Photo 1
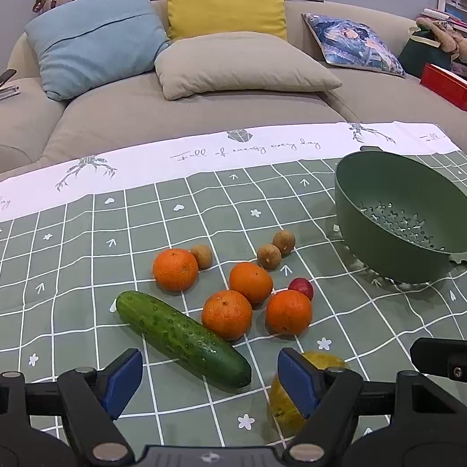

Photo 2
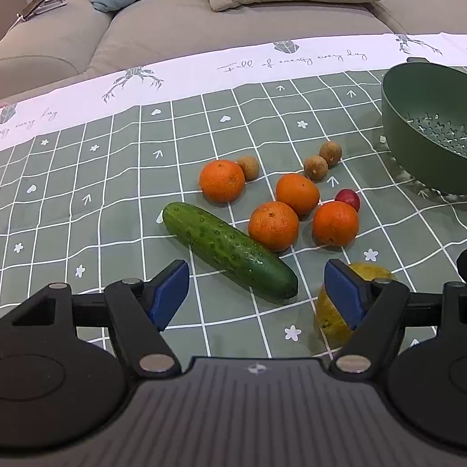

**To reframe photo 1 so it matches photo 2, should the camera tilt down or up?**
Down.

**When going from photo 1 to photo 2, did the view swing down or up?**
Down.

